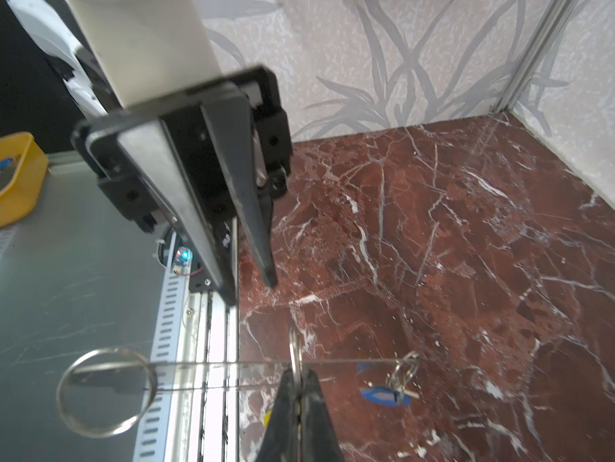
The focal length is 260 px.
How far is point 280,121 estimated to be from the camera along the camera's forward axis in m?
0.15

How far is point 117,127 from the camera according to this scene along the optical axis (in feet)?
0.37

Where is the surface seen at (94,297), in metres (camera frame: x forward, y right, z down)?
(0.432, -0.369, 0.107)

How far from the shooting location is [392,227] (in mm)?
502

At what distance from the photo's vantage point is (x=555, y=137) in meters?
0.63

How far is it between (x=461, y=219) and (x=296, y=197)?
0.32 metres

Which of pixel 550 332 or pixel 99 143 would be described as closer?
pixel 99 143

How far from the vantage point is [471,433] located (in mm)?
326

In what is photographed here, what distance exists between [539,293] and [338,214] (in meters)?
0.34

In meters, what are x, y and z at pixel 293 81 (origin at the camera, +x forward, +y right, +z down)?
(0.612, -0.036, -0.328)

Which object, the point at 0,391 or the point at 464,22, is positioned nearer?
the point at 0,391

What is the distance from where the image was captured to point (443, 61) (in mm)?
637

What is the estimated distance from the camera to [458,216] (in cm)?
51.2

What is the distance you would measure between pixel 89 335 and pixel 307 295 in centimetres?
35.2

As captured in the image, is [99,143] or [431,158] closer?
[99,143]

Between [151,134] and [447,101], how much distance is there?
807 millimetres

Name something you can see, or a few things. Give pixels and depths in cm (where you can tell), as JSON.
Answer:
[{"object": "blue key", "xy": [385, 395], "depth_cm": 34.0}, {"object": "keyring", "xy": [112, 350]}, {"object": "thin wire", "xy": [216, 363]}, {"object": "small ring", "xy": [296, 351]}]

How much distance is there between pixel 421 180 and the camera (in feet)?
1.87
